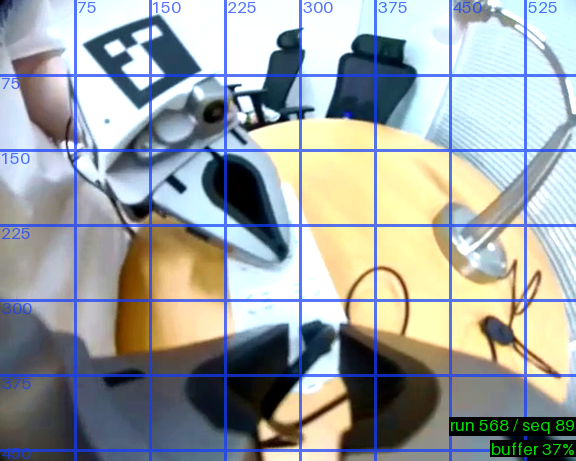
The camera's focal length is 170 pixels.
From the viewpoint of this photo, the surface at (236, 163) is 129mm away.
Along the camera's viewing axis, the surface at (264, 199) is 137mm out.
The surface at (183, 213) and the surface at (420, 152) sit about 599mm from each other.
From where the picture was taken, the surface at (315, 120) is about 503mm away.
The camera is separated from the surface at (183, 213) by 100mm.
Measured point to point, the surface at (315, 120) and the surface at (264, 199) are 505mm apart.
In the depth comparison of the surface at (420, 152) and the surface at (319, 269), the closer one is the surface at (319, 269).
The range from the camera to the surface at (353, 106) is 923mm.
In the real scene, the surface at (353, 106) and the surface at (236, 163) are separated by 1177mm, point to point.
